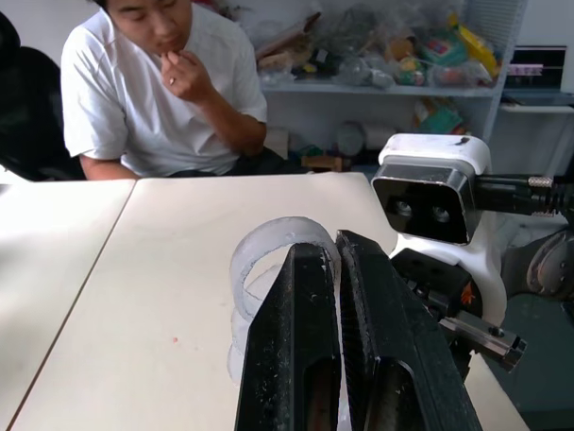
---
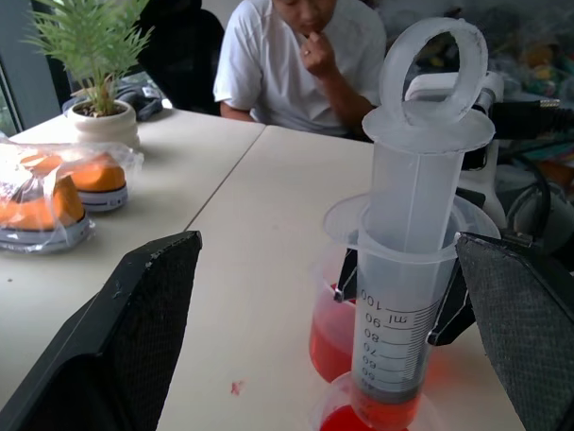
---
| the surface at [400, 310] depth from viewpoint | 14.4 cm |
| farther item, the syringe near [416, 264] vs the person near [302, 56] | the person |
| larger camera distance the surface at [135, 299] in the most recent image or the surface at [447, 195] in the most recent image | the surface at [447, 195] in the most recent image |
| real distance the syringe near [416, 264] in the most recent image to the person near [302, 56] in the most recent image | 83.9 cm |
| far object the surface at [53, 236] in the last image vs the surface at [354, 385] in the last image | the surface at [53, 236] in the last image |
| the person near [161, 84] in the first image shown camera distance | 80.6 cm |
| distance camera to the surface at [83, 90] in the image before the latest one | 76.3 cm |
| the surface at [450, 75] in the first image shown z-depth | 142.0 cm |
